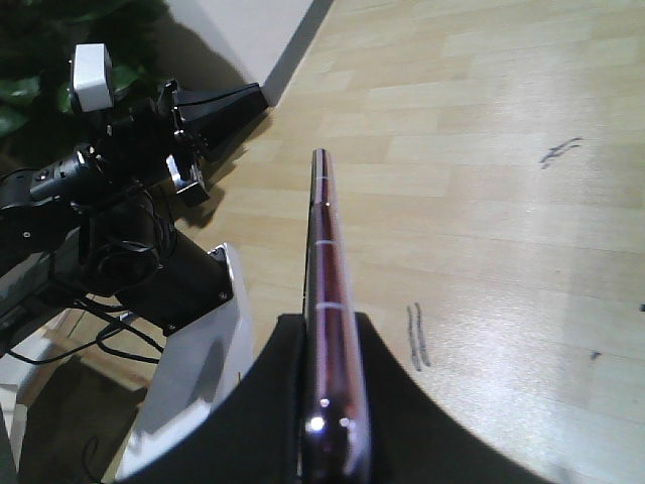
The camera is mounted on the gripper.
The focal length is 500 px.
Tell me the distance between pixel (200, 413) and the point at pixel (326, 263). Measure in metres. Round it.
I'd say 0.43 meters.
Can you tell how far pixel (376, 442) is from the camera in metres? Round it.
That's 0.07 meters.
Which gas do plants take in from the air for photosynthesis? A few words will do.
Carbon dioxide
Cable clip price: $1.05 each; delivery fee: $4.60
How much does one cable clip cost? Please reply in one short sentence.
One cable clip costs $1.05.
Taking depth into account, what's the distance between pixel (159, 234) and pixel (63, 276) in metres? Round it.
I'd say 0.09 meters.
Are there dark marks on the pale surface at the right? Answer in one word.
Yes
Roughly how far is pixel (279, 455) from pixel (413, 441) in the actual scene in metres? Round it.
Roughly 0.03 meters in a straight line.
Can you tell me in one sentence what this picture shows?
A dark, shiny, pointed object sticks up in the foreground over a pale wood-look surface with dark scuffs, with black equipment and cables on the left.
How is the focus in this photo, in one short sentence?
The object closest to the camera looks blurry.
